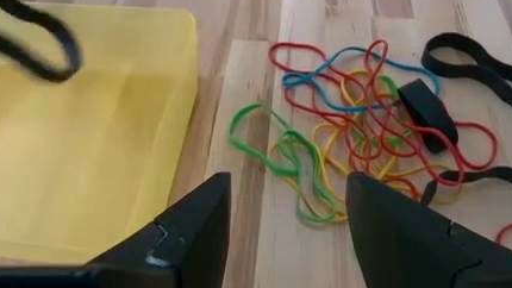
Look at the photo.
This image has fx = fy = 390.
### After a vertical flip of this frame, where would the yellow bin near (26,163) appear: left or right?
Left.

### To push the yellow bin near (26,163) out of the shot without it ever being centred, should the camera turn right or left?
Right.

